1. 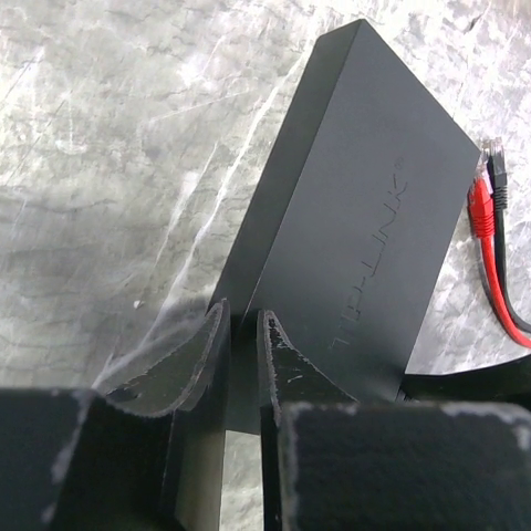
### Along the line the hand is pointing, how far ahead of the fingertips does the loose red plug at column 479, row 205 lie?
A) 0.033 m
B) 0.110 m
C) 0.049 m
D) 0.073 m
B) 0.110 m

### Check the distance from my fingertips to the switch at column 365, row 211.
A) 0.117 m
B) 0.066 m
B) 0.066 m

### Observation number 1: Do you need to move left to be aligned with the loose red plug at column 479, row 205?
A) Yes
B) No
B) No

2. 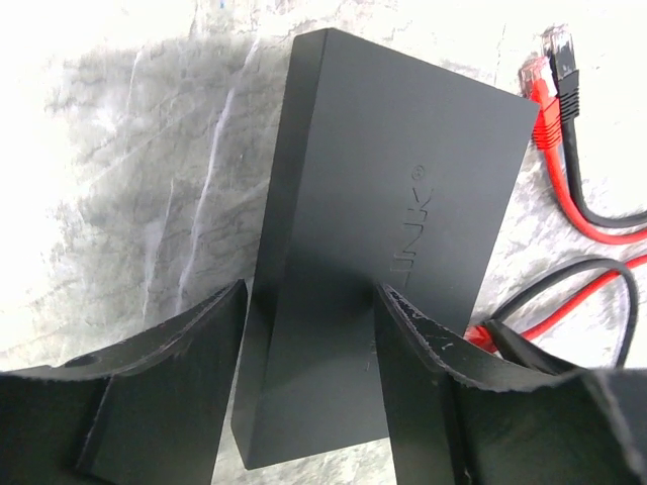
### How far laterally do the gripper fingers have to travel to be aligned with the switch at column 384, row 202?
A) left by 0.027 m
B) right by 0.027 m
B) right by 0.027 m

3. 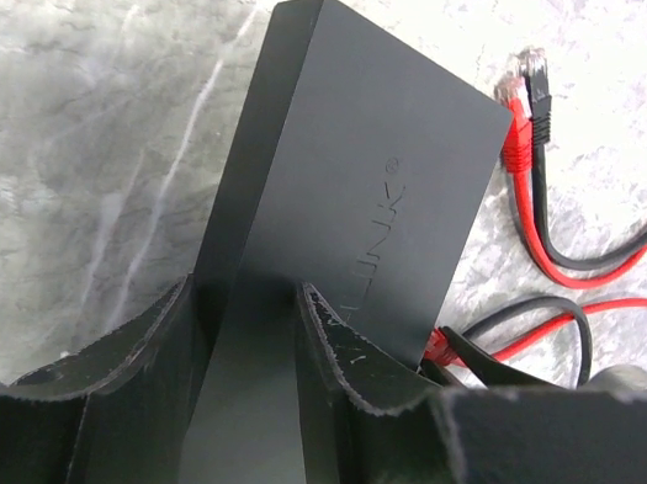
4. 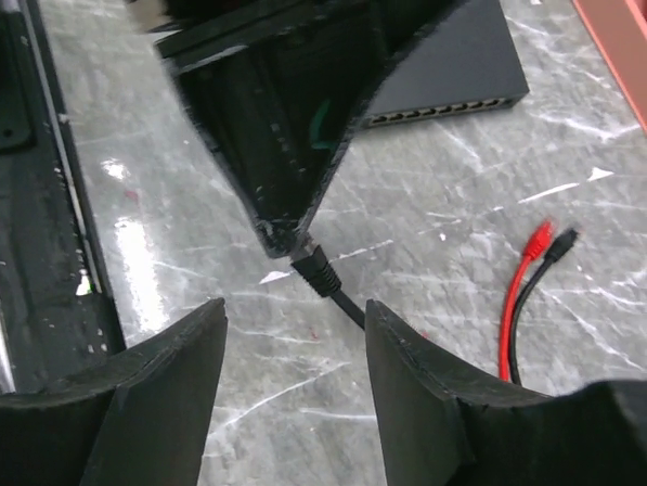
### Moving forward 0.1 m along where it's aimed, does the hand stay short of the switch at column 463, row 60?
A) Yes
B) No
A) Yes

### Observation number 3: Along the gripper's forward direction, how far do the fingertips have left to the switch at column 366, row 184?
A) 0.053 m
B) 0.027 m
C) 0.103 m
B) 0.027 m

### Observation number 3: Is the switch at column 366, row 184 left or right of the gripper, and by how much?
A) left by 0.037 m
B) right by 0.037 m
B) right by 0.037 m

